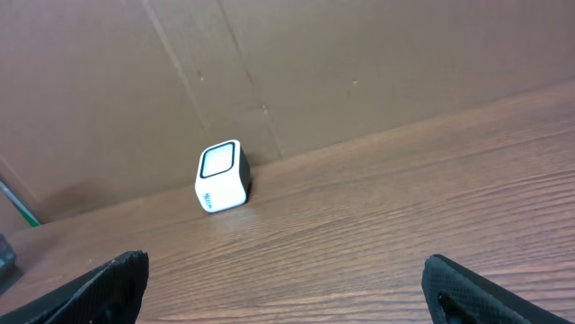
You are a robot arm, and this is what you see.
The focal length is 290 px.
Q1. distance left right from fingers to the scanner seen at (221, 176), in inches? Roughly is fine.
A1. 5 inches left.

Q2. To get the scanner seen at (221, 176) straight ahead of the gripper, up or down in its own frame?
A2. Down.

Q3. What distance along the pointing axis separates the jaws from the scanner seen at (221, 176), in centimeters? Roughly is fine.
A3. ~39 centimeters.

